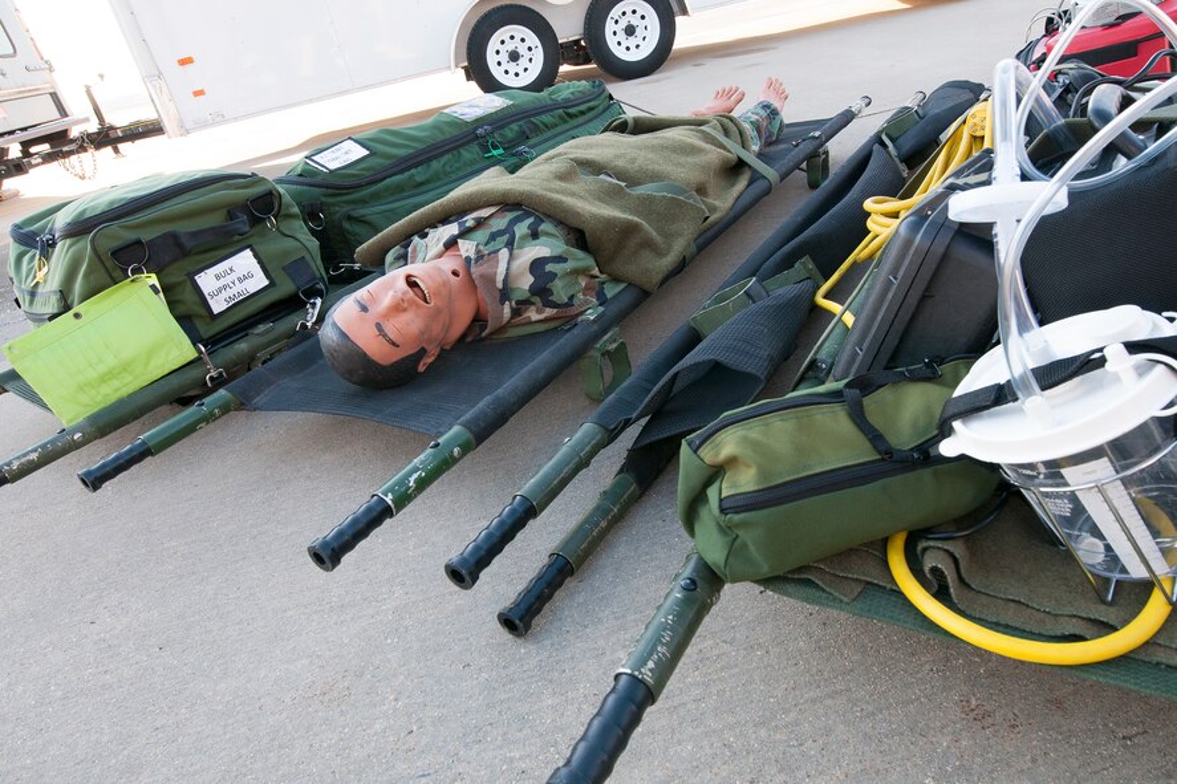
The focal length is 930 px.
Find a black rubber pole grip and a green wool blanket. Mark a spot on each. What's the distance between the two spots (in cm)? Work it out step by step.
Black rubber pole grip: pixel (490, 543), depth ≈ 120.0 cm
Green wool blanket: pixel (613, 193), depth ≈ 189.9 cm
Gap across the image ≈ 62.5 cm
Depth gap = 189.9 - 120.0 = 69.9 cm
Total distance = sqrt(gap across the image^2 + depth gap^2) = sqrt(62.5^2 + 69.9^2) = 93.8 cm
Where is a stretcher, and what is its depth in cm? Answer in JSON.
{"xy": [455, 374], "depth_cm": 163.9}
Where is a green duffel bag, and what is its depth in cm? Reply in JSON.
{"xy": [434, 158], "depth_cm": 227.2}
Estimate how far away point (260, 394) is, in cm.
167.2
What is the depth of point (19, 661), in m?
1.416
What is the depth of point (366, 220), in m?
2.154
